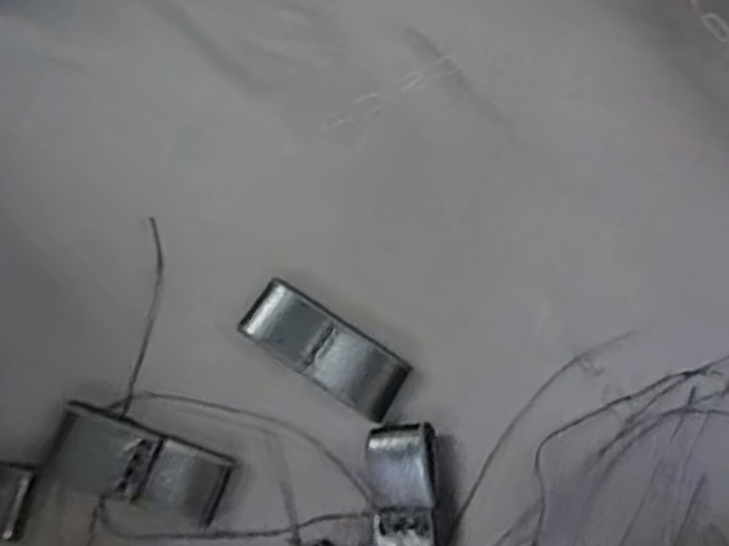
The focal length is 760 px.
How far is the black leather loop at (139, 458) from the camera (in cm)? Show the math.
Edge pixels: (52, 438), (225, 499)
Real size ~ 2.9 cm
Size in the image = sqrt((225 - 52)**2 + (499 - 438)**2) = 183 px
Depth = focal length * real size / size in the image = 760 * 2.9 / 183 = 12.0 cm
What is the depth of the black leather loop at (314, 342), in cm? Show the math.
Edge pixels: (253, 302), (398, 396)
Real size ~ 2.9 cm
Size in the image = sqrt((398 - 253)**2 + (396 - 302)**2) = 173 px
Depth = focal length * real size / size in the image = 760 * 2.9 / 173 = 12.7 cm
